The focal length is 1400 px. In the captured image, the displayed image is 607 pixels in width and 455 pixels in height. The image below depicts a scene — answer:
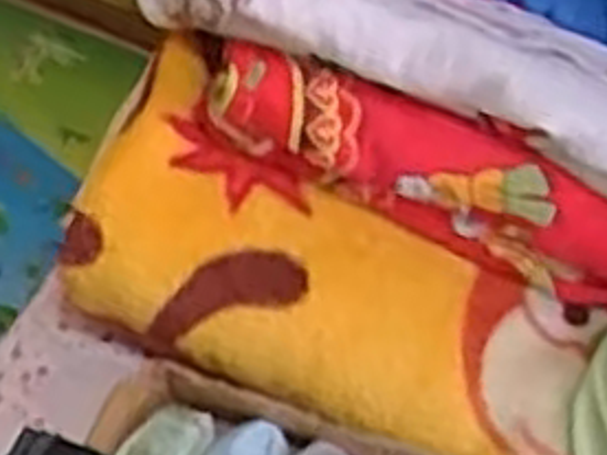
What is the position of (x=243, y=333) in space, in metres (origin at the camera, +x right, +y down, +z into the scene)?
(-0.033, 0.057, 0.768)

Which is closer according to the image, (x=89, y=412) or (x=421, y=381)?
(x=421, y=381)

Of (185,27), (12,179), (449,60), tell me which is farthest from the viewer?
(12,179)

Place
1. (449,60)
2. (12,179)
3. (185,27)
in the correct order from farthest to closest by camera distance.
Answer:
(12,179)
(185,27)
(449,60)

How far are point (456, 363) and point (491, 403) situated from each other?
0.102ft

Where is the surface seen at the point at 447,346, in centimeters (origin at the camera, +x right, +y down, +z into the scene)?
(8.0, 6.6, 77.4)

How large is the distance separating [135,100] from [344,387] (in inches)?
7.90

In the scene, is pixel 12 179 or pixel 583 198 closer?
pixel 583 198

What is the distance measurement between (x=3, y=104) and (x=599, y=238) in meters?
0.94

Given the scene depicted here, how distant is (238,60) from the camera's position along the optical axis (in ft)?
2.39

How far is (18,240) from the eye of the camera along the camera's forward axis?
1.44m

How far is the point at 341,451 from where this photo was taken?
0.78 meters

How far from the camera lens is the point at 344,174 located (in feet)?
2.52

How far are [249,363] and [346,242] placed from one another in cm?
8.6

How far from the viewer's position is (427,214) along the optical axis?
76.9 centimetres

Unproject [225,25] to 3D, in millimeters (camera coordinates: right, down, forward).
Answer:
(-42, -109, 752)

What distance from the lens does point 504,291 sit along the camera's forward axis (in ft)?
2.62

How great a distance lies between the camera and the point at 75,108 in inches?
59.39

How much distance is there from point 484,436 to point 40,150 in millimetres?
831

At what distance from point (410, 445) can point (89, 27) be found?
90.6 centimetres

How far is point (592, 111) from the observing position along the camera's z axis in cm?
70.7

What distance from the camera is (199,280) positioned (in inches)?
30.25

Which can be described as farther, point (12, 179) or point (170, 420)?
point (12, 179)
